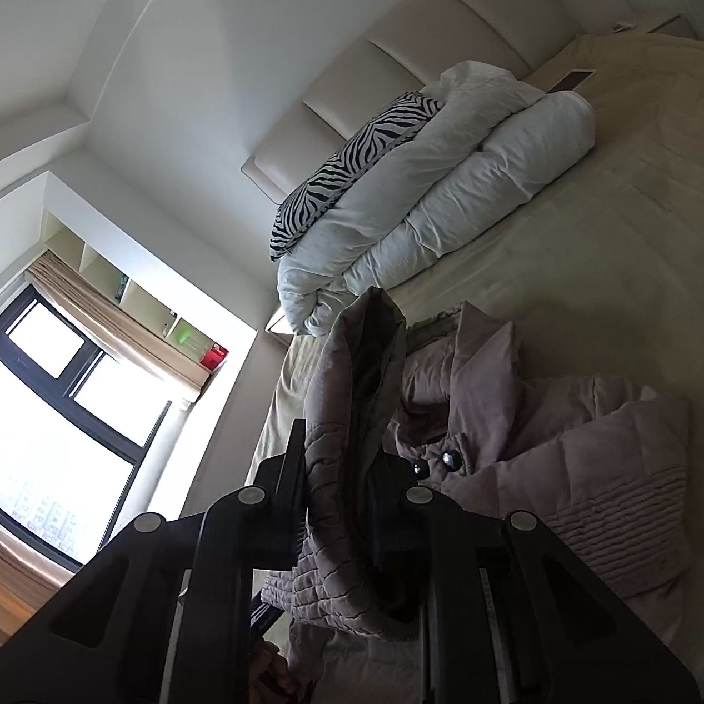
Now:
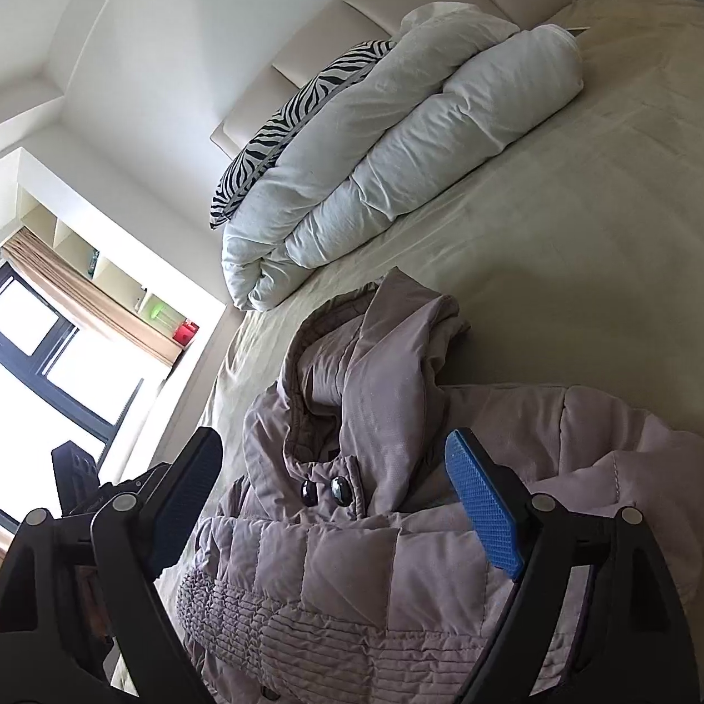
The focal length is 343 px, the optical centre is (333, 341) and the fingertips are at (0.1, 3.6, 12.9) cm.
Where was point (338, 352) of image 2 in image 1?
[437, 364]
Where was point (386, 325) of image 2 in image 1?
[475, 342]
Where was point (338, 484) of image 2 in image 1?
[450, 455]
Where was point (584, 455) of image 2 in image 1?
[609, 407]
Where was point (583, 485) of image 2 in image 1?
[614, 417]
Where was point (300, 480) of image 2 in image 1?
[412, 461]
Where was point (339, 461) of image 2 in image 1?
[449, 439]
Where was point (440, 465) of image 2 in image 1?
[526, 425]
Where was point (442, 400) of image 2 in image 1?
[521, 388]
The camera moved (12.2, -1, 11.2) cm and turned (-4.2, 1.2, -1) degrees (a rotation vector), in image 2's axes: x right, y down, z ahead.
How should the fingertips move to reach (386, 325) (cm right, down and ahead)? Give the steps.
Same point in image 1: (475, 342)
Lens distortion: too large to triangulate
Estimated depth ≈ 29.3 cm
Right of the camera = (x - centre x) · depth / focal length = (386 - 333) · 29.3 / 343 = 4.5 cm
Down from the camera = (y - centre y) · depth / focal length = (325 - 341) · 29.3 / 343 = -1.4 cm
From the fingertips = (right, down, depth) - fingertips = (4.5, -1.4, 29.3) - (0.1, 3.6, 12.9) = (4.4, -5.0, 16.4) cm
Is that point where the fingertips would close? no
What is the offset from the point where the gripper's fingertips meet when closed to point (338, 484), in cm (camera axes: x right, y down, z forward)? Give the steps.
Same point in image 1: (450, 455)
Lens distortion: too large to triangulate
Estimated depth ≈ 26.0 cm
Right of the camera ≈ 0.4 cm
Down from the camera ≈ 11.6 cm
From the fingertips = (right, down, depth) - fingertips = (0.4, 11.6, 26.0) - (0.1, 3.6, 12.9) = (0.3, 8.0, 13.1) cm
Is that point where the fingertips would close? no
